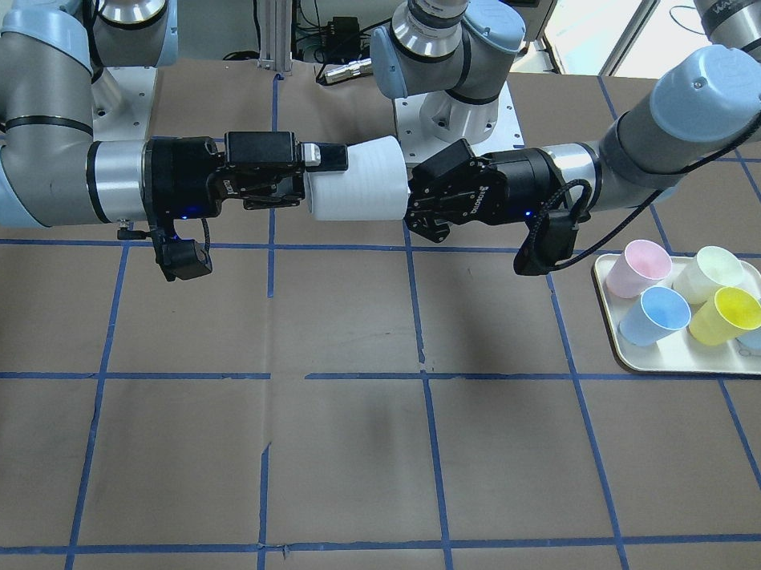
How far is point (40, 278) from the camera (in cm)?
91.8
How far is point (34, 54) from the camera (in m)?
0.495
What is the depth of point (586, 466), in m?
0.805
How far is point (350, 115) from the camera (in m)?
1.129
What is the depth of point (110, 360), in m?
0.856
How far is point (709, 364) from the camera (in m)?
0.892
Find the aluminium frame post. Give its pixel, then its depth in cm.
(274, 16), 109.0 cm
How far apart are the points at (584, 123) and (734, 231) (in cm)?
34.4
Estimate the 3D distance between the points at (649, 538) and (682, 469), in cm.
12.1
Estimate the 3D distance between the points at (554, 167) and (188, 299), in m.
0.587
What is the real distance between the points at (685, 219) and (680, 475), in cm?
49.5
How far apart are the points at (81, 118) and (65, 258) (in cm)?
48.0
